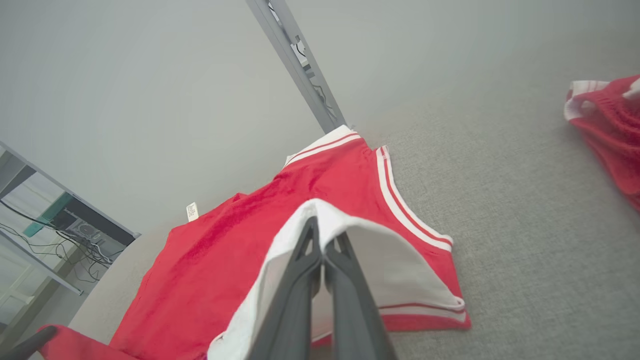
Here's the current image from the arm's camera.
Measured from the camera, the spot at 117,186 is 89 centimetres away.
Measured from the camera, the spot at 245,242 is 30 centimetres away.
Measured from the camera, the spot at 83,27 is 55 centimetres away.
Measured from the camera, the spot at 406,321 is 17 centimetres away.
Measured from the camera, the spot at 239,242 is 31 centimetres away.
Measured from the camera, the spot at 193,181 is 86 centimetres away.
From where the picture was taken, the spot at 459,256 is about 18 centimetres away.
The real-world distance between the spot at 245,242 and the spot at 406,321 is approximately 20 centimetres.
